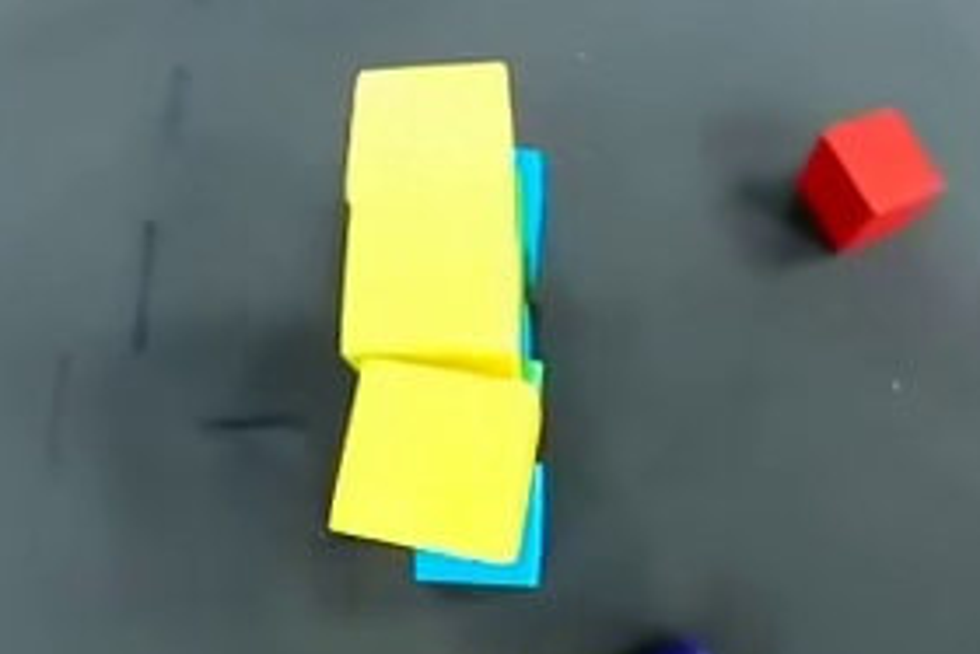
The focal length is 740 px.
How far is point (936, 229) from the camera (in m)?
0.216
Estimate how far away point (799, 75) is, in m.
0.231
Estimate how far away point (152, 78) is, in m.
0.248
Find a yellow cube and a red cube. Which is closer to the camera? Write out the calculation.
Yellow cube: pixel (439, 459), depth ~ 12.0 cm
Red cube: pixel (866, 180), depth ~ 18.9 cm
Compare the depths: 12.0 < 18.9
Closer to the camera: yellow cube
